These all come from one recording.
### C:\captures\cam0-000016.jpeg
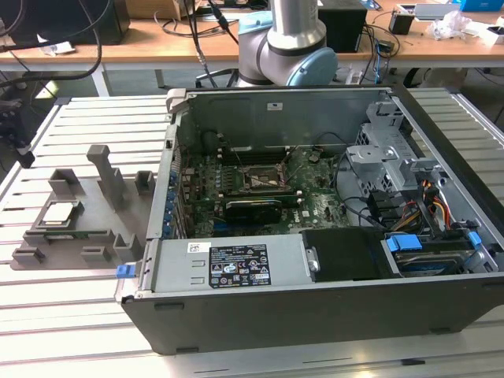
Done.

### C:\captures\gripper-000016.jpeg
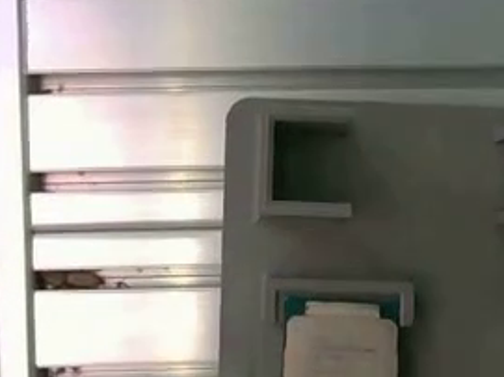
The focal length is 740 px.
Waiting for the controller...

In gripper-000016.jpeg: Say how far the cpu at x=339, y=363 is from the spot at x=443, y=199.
3.1 inches
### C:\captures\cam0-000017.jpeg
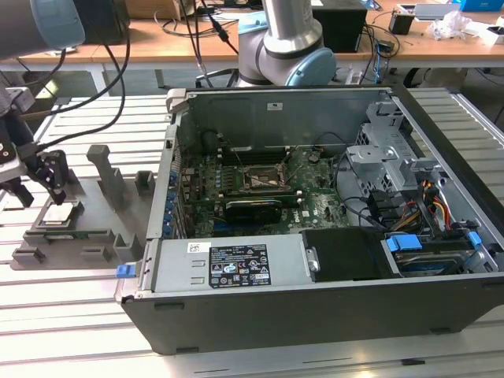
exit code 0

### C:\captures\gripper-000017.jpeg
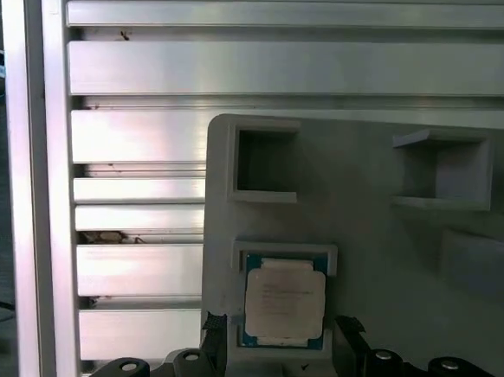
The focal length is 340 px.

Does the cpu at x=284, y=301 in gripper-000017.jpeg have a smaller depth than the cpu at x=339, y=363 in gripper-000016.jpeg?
Yes
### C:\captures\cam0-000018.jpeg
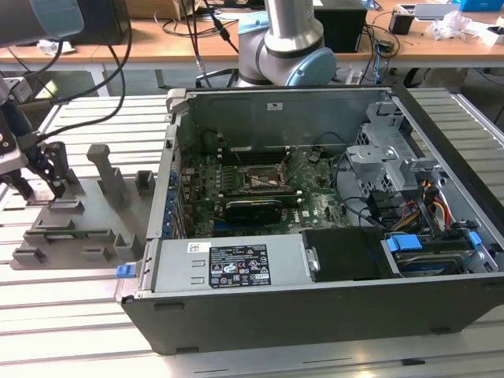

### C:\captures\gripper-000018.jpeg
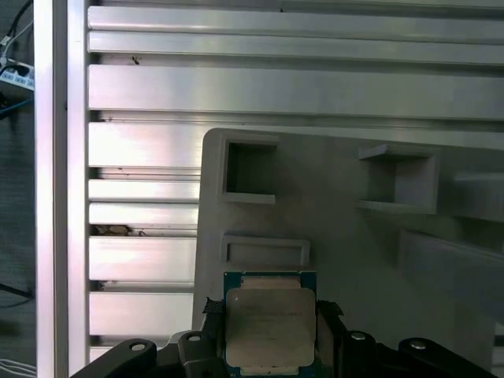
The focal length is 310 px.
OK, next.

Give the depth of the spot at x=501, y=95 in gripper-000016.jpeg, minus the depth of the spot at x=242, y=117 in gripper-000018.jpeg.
3.2 inches
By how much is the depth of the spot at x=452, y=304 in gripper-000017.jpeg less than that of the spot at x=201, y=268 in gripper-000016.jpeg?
3.9 inches
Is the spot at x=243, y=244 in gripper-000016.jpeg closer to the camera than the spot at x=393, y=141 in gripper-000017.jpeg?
No
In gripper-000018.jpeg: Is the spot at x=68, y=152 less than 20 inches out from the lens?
Yes
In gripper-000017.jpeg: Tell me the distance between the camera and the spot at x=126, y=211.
8.1 inches
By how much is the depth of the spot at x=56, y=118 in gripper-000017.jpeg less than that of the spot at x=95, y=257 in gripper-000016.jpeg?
4.0 inches
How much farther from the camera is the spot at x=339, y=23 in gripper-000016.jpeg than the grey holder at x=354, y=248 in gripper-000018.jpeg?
3.4 inches
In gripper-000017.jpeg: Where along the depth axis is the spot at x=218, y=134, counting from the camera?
7.8 inches
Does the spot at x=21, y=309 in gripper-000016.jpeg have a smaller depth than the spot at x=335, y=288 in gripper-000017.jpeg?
No
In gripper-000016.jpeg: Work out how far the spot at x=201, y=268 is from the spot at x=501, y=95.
5.6 inches
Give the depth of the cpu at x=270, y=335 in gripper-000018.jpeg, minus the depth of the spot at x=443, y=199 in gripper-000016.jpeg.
-5.8 inches
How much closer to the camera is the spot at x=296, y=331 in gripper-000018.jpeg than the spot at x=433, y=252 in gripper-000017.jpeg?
2.1 inches
